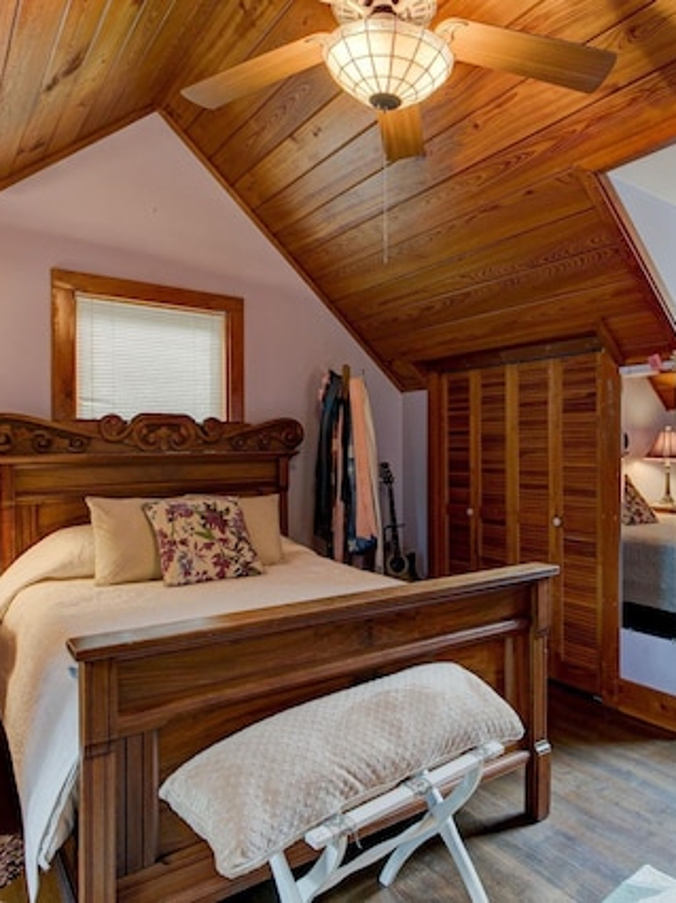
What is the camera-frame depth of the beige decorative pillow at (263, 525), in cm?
318.4
